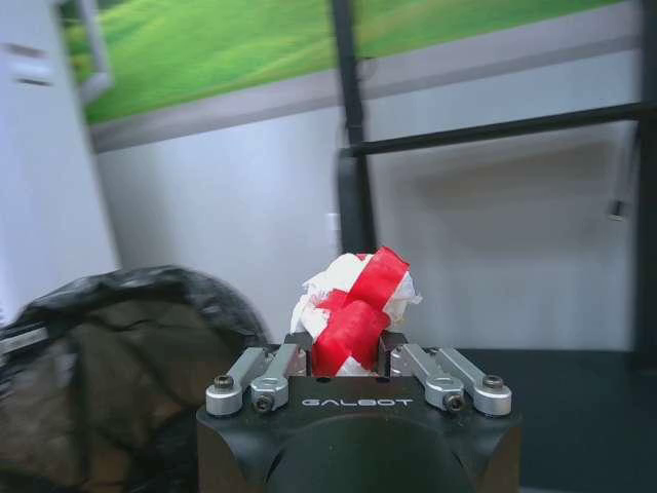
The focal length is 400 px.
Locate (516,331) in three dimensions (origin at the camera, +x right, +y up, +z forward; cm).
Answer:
(45.5, -19.3, 94.1)

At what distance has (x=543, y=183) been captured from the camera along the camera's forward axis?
2.783 ft

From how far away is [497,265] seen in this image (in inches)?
36.23

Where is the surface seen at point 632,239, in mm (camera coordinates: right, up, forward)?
(576, 17, 743)

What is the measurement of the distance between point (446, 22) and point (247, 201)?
2.087ft

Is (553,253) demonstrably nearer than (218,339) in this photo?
No

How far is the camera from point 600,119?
560mm

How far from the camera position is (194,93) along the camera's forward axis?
1074 mm

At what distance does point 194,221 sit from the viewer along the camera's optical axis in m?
1.180

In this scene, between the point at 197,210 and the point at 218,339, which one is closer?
the point at 218,339

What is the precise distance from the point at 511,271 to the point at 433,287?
17.9 cm

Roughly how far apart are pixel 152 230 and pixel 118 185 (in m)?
0.175

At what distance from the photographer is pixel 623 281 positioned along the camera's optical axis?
0.842 m

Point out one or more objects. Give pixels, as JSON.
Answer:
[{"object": "bin", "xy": [124, 381]}]

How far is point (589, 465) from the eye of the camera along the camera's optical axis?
0.584 meters

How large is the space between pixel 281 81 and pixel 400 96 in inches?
11.65

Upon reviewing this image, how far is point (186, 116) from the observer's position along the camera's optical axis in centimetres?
110.0

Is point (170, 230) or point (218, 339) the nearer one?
point (218, 339)
